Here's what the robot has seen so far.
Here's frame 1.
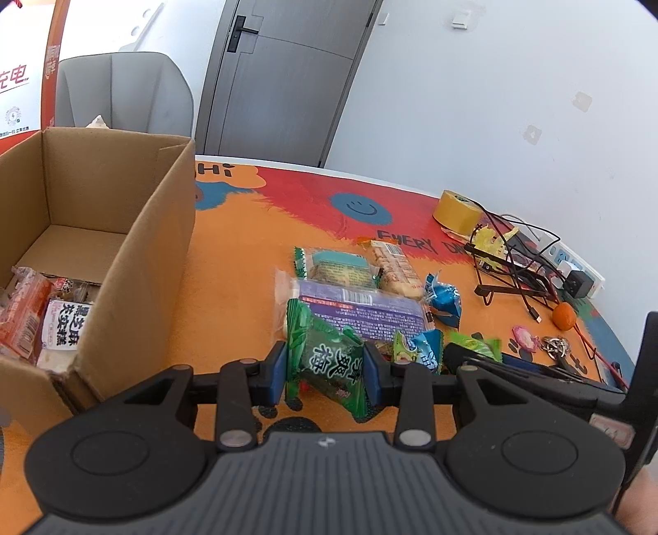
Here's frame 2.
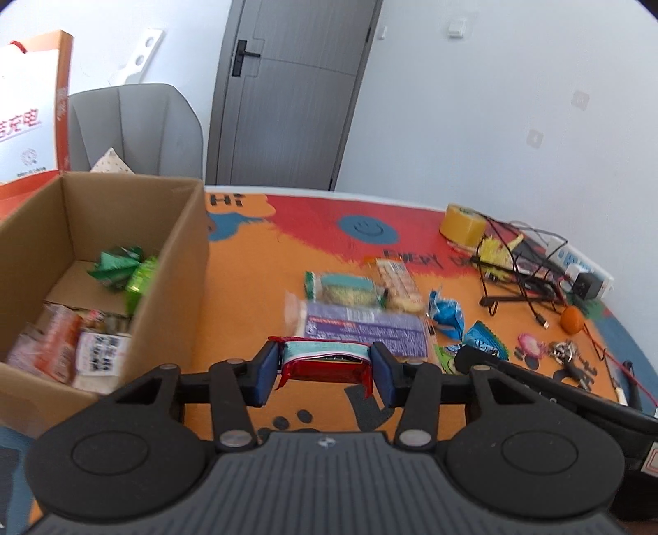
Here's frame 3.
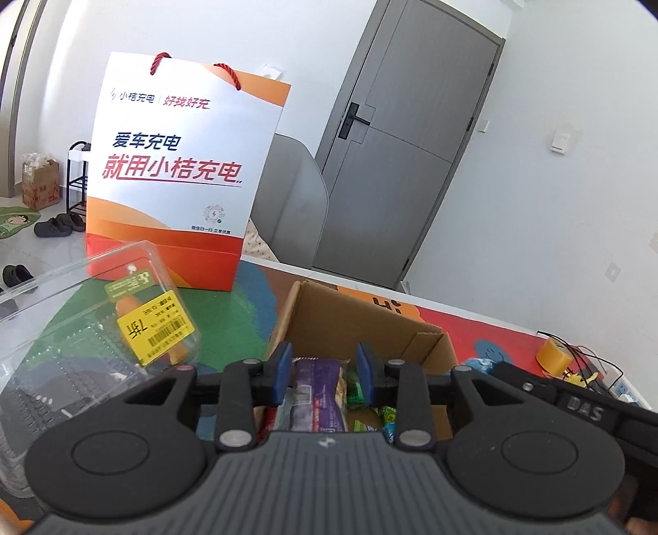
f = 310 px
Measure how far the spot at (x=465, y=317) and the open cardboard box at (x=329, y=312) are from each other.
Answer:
40.3 centimetres
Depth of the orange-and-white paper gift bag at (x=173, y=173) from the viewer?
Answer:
27.8 centimetres
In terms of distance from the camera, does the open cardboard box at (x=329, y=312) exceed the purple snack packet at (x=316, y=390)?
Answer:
yep
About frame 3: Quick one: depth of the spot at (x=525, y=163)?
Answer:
115.2 centimetres
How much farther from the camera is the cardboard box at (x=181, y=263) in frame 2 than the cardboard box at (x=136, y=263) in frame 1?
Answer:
6.6 centimetres
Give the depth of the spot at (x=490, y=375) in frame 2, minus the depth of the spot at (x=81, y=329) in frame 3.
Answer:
-7.1 centimetres
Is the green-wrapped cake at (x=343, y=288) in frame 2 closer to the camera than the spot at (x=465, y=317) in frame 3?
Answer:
yep
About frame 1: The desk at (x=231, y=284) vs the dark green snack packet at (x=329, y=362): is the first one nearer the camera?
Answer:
nope
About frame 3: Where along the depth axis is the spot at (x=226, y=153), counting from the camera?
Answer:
28.8 centimetres
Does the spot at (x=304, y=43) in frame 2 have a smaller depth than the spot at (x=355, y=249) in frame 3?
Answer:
yep
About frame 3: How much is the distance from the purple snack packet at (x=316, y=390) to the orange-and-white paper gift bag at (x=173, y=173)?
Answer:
25.2 centimetres
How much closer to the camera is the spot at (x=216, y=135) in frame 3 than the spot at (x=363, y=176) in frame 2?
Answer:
140.1 centimetres
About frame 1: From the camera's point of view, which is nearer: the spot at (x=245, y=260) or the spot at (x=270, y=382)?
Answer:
the spot at (x=270, y=382)
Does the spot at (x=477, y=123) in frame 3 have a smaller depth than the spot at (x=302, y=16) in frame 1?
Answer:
nope
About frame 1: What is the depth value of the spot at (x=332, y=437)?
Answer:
6.0 centimetres
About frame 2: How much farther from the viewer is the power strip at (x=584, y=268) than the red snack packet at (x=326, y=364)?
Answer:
33.0 centimetres
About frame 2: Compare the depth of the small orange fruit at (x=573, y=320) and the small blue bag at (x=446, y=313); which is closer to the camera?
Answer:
the small blue bag
